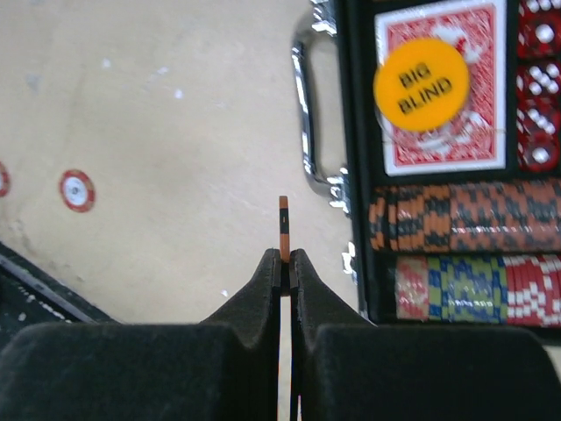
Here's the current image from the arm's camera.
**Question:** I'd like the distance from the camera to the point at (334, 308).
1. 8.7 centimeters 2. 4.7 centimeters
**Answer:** 1.

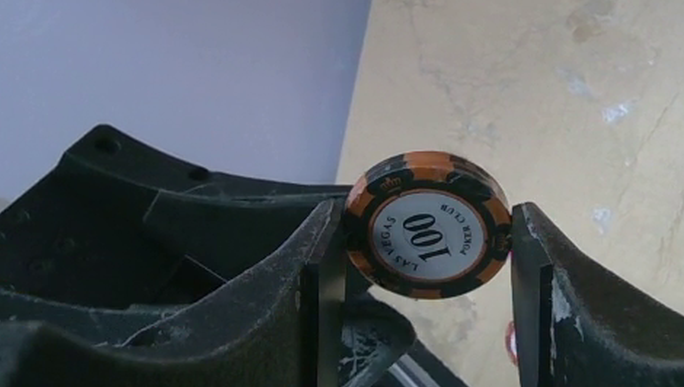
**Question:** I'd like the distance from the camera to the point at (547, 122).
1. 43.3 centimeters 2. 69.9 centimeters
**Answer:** 1.

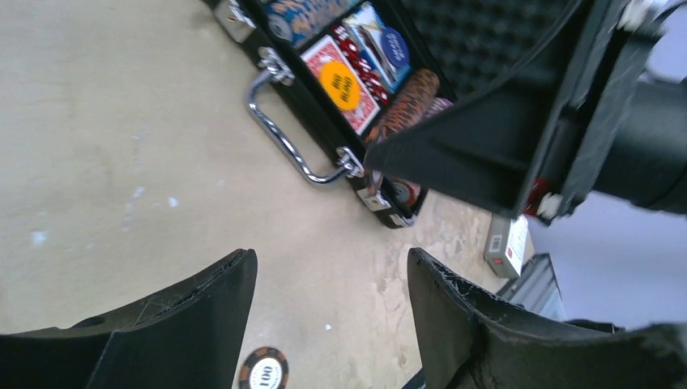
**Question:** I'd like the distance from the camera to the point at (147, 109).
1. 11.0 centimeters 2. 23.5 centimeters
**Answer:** 2.

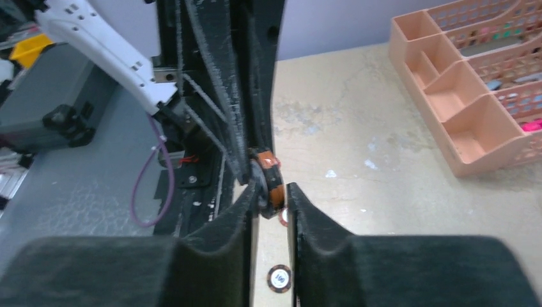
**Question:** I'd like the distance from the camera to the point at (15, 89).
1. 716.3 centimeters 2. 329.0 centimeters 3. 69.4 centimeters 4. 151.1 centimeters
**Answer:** 3.

